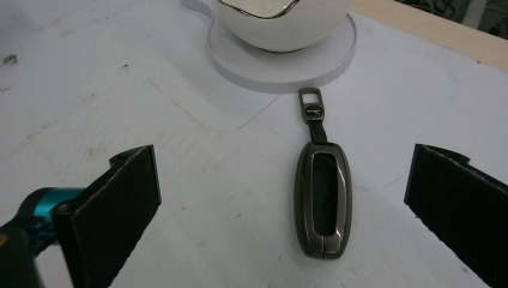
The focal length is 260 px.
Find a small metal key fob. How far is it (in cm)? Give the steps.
Position in the image: (324, 177)
Edge pixels: (296, 172), (349, 175)
Span in the image = √((349 − 296)² + (175 − 172)²) = 53 px
Real span ≈ 3.8 cm
Distance from the camera = focal length × real span ÷ span in the image = 260 × 3.8 ÷ 53 = 18.6 cm
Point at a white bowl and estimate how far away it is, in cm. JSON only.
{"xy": [280, 25], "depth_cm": 21.5}
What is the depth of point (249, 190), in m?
0.207
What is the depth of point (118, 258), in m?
0.069
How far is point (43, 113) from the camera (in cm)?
26.5
